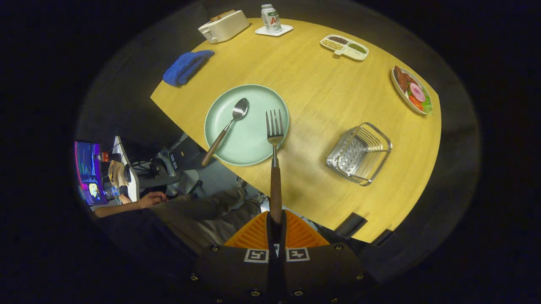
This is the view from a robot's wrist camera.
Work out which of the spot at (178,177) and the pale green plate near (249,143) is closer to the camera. Pretty sure it's the pale green plate near (249,143).
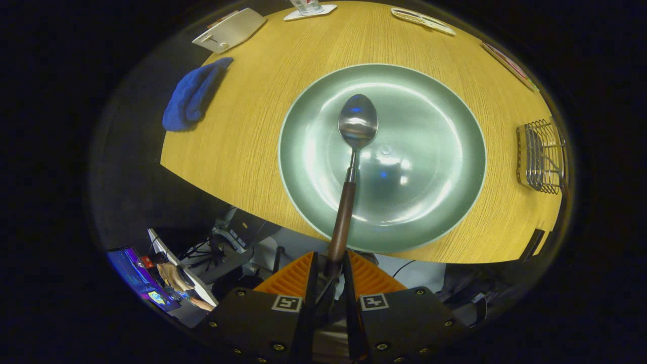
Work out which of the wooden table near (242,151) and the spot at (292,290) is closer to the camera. Pretty sure it's the spot at (292,290).
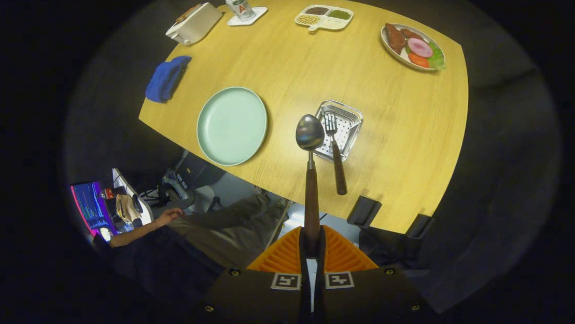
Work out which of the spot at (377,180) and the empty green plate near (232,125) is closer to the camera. Pretty sure it's the spot at (377,180).
